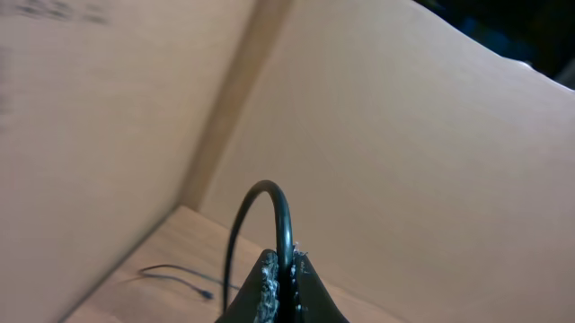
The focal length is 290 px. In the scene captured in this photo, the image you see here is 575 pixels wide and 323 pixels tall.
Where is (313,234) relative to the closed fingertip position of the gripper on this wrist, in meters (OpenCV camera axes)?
(0.074, 0.181, 0.767)

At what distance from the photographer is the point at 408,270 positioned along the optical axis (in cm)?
85.0

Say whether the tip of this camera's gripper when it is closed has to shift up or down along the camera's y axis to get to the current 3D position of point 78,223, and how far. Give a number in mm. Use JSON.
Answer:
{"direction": "down", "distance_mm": 59}

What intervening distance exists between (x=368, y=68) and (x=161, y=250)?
0.674 metres

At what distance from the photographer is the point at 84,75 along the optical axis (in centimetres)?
30.3

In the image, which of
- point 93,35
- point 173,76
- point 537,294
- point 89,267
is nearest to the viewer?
point 93,35

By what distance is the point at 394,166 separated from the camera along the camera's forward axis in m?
0.747

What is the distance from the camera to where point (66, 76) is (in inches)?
11.10

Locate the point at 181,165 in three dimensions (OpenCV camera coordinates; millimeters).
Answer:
(-281, 9, 764)

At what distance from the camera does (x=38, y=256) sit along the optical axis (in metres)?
0.380

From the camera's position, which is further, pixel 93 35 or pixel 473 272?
pixel 473 272

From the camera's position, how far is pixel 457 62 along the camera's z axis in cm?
63.9

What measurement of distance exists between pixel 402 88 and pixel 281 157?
0.345 metres

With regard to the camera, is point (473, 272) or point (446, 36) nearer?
point (446, 36)

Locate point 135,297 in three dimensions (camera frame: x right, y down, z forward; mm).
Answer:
(-322, 285, 607)

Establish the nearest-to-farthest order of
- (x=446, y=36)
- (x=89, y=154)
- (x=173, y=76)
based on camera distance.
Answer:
1. (x=89, y=154)
2. (x=173, y=76)
3. (x=446, y=36)

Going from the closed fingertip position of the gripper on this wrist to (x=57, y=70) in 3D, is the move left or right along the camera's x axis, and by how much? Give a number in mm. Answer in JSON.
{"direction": "left", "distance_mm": 215}

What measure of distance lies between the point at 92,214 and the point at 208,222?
44.7cm

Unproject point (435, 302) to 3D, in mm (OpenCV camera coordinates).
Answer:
(443, 426, 874)

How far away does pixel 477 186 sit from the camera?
0.728 m

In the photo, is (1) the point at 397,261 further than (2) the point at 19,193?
Yes

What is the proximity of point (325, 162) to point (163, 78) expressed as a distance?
1.488ft

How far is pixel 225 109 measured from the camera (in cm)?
77.7

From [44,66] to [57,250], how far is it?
28.9 cm

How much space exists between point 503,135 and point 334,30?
1.518ft

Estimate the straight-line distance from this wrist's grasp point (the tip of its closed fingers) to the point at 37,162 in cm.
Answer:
33.4

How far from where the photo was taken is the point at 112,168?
45.0cm
